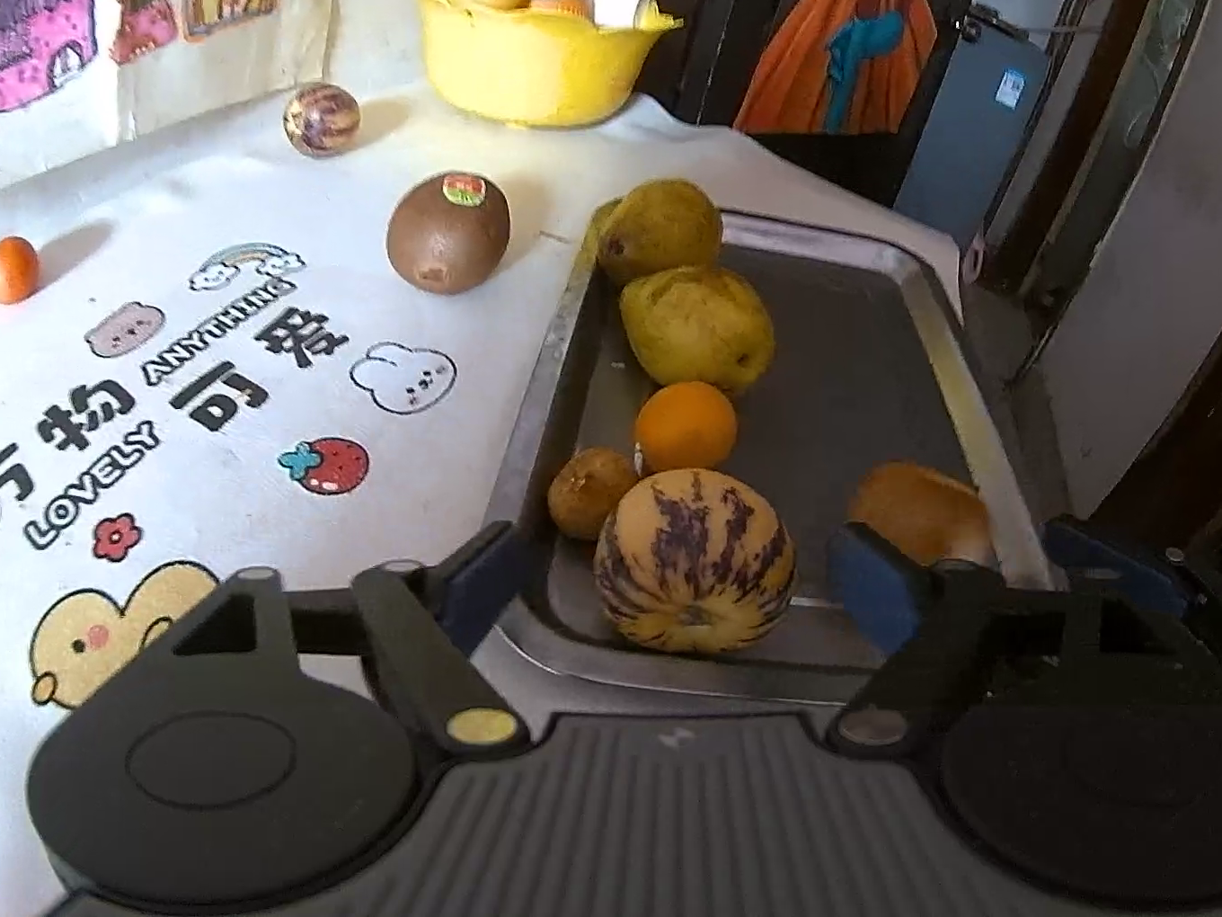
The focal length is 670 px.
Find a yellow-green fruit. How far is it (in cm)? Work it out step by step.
Location: (694, 322)
Edges: (625, 331), (773, 331)
Span in the image = 773 - 625 = 148 px
Real span ≈ 5.8 cm
Depth = focal length * real span / span in the image = 670 * 5.8 / 148 = 26.3 cm
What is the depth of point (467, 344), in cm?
26.5
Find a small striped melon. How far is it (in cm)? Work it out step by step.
Location: (694, 562)
Edges: (594, 560), (794, 560)
Span in the image = 794 - 594 = 200 px
Real span ≈ 5.0 cm
Depth = focal length * real span / span in the image = 670 * 5.0 / 200 = 16.8 cm
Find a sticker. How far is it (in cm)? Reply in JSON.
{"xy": [403, 378], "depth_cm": 23.8}
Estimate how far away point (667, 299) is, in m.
0.25
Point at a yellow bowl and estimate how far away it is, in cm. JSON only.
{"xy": [528, 66], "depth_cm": 41.5}
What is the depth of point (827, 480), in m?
0.25
